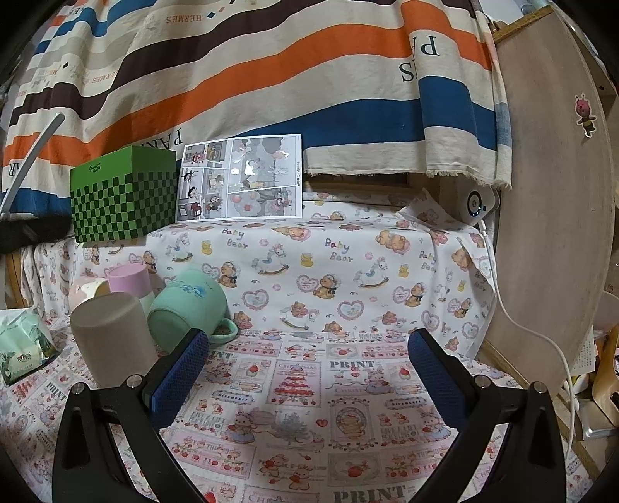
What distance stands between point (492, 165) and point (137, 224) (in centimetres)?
50.1

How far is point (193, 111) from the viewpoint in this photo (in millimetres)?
357

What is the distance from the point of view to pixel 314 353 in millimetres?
287

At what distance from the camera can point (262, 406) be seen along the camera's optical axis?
0.20 metres

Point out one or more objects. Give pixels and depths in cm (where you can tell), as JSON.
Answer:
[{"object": "teal mug", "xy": [186, 313], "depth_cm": 23.5}, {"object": "pink-topped white cup", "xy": [130, 283], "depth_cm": 23.9}, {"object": "green packet", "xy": [21, 348]}, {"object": "pink-and-cream mug", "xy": [87, 290]}, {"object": "beige cup", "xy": [110, 341]}, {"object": "green checkered box", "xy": [122, 194], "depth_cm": 24.8}]

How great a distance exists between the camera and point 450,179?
359 mm

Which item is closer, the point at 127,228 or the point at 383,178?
the point at 127,228

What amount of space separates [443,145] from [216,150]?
0.37m

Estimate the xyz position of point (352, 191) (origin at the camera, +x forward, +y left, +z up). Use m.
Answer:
(0.402, -0.077, 0.121)

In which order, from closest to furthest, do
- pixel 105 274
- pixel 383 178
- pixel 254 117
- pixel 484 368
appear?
pixel 484 368, pixel 105 274, pixel 254 117, pixel 383 178

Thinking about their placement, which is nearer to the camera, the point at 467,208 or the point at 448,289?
the point at 448,289

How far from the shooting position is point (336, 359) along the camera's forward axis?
0.893ft

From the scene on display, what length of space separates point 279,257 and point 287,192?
0.14 meters

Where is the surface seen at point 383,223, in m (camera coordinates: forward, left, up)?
(0.342, -0.112, 0.056)

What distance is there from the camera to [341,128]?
0.31m

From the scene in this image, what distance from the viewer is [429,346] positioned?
0.09 meters

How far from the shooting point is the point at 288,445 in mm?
154

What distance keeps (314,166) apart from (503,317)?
1.247 feet
